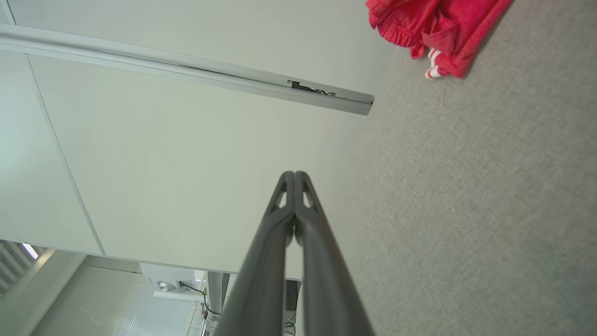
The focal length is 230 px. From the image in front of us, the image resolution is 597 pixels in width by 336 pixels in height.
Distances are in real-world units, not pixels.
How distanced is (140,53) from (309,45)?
0.459 m

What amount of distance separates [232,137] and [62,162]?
644mm

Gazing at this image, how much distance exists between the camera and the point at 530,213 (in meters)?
0.126

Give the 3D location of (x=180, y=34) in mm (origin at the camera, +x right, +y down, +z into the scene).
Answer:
(-302, -337, 584)

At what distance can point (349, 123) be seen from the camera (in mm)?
729

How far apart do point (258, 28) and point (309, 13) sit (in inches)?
5.25

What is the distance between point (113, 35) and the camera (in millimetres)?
580

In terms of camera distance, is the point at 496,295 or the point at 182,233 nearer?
the point at 496,295

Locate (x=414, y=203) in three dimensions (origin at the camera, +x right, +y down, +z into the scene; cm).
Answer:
(11.5, 3.8, 22.4)

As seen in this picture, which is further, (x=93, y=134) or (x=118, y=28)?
(x=93, y=134)

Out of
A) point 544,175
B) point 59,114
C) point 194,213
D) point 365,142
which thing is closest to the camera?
point 544,175

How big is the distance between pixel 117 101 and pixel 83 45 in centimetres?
16.3

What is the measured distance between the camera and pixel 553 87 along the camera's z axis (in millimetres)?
123

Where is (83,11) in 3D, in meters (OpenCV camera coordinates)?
(-0.541, -0.388, 0.545)

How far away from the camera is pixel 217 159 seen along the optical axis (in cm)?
80.2

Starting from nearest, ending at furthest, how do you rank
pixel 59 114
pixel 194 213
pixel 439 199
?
1. pixel 439 199
2. pixel 59 114
3. pixel 194 213

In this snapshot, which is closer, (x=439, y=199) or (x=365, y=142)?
(x=439, y=199)

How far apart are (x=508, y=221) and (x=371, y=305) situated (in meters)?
0.186

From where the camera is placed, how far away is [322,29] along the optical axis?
0.583 m

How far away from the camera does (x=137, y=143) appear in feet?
2.508

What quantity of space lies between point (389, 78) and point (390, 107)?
0.060 m

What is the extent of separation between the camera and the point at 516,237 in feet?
0.432

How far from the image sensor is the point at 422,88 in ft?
0.808
